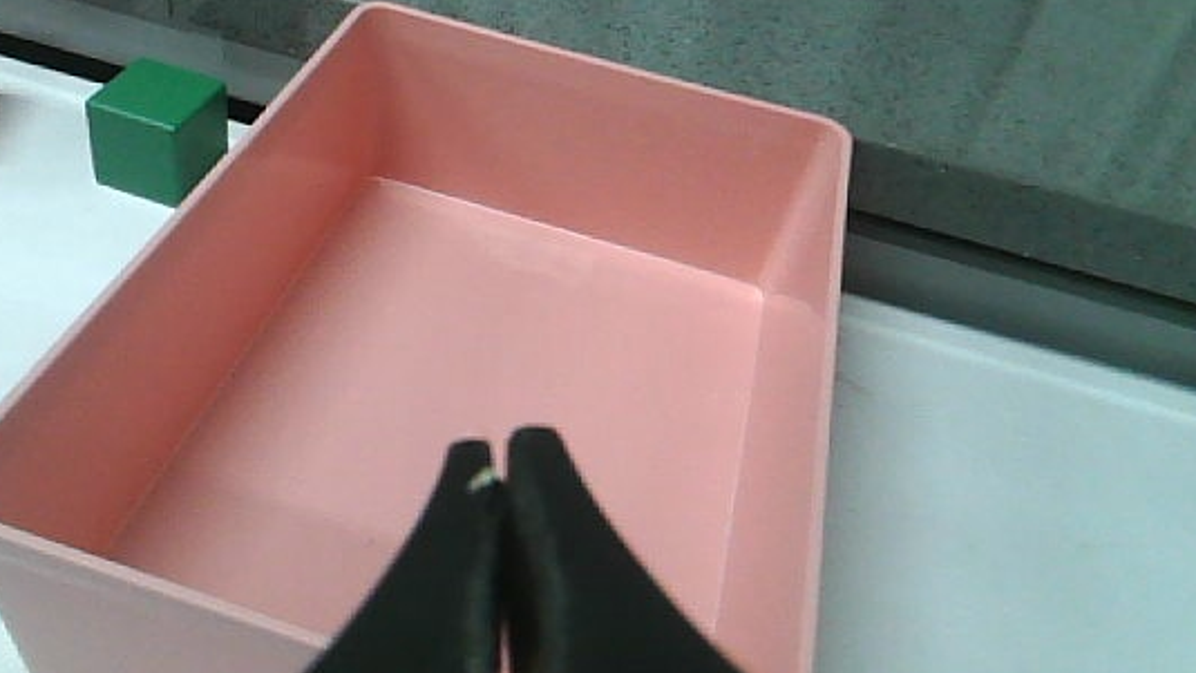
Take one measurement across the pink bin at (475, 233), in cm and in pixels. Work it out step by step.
True size ≈ 25.1 cm
Edges: (48, 357), (828, 412)
Apparent size = √((828 − 48)² + (412 − 357)²) = 782 px
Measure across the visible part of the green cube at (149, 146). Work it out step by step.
True size ≈ 6.6 cm
Edges: (136, 192), (174, 66)
Apparent size = √((174 − 136)² + (192 − 66)²) = 132 px
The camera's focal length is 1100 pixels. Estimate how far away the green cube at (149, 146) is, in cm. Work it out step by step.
Distance = focal length × true size ÷ apparent size = 1100 × 6.6 ÷ 132 = 55.0 cm
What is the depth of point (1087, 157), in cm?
52.6
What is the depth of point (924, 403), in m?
0.516
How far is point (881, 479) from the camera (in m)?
0.478
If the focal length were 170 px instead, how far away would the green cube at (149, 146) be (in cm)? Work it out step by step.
Distance = focal length × true size ÷ apparent size = 170 × 6.6 ÷ 132 = 8.5 cm
